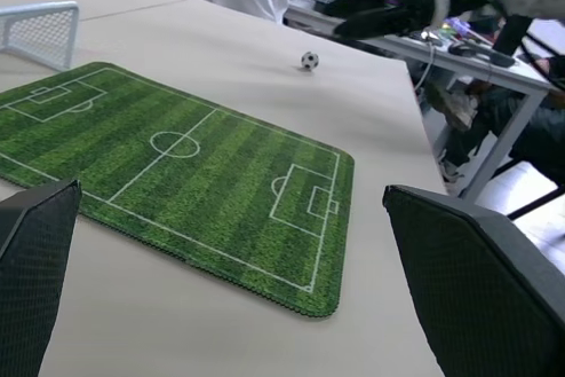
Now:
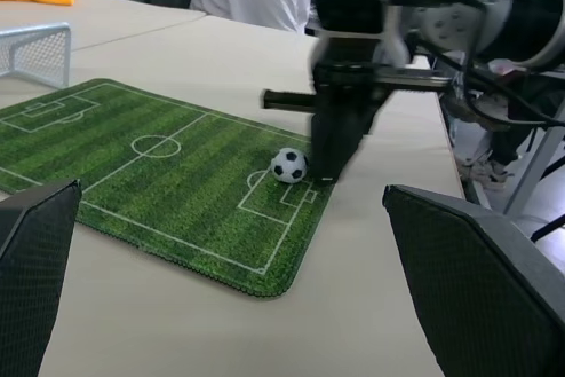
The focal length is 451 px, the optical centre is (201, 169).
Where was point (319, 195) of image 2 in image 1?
[341, 206]
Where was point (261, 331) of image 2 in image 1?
[321, 356]
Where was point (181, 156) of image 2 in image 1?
[202, 157]
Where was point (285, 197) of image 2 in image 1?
[311, 207]
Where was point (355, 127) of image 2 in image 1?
moved
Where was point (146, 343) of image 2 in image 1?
[216, 371]
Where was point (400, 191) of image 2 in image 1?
on the gripper
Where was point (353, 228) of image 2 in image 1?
[379, 243]
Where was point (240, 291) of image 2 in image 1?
[292, 311]
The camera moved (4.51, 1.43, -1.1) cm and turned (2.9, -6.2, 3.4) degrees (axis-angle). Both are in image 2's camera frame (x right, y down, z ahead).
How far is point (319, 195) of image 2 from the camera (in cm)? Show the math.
Same point in image 1: (341, 206)
Lens distortion: small
Without the rotation = (341, 206) rotated by (-2.9, 6.2, -3.4) degrees = (400, 221)
Disparity in x = 400 − 319 = 81 px
Pixels from centre = 400 − 201 = 199 px
Depth = (focal length × move right − pixels from centre × move ahead) / disparity = (451 × 4.51 − 199 × (-1.1)) / 81 = (2034.01 − (-218.9)) / 81 = 2252.91 / 81 = 27.8 cm
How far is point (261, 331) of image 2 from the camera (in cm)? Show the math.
Same point in image 1: (321, 356)
Lens distortion: small
Without the rotation = (321, 356) rotated by (-2.9, 6.2, -3.4) degrees = (391, 382)
Disparity in x = 391 − 261 = 130 px
Pixels from centre = 391 − 201 = 190 px
Depth = (focal length × move right − pixels from centre × move ahead) / disparity = (451 × 4.51 − 190 × (-1.1)) / 130 = (2034.01 − (-209)) / 130 = 2243.01 / 130 = 17.3 cm
